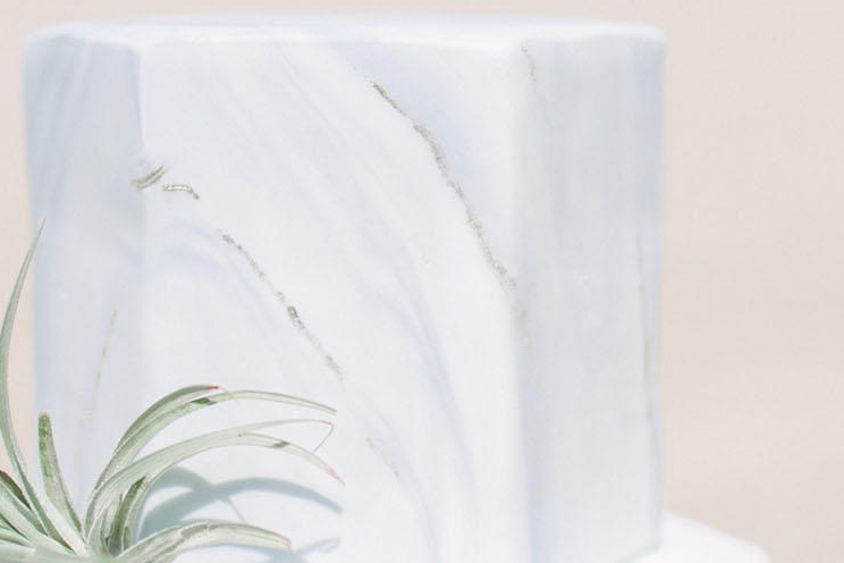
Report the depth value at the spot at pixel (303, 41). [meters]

Around 0.679 m

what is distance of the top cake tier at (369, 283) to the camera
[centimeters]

Around 69.0 cm

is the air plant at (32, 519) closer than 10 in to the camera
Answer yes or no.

No

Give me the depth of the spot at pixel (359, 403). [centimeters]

Around 69.7 cm

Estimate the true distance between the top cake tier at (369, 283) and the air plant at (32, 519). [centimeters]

Around 9.9 cm

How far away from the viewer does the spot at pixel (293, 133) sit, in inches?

Around 26.9 in

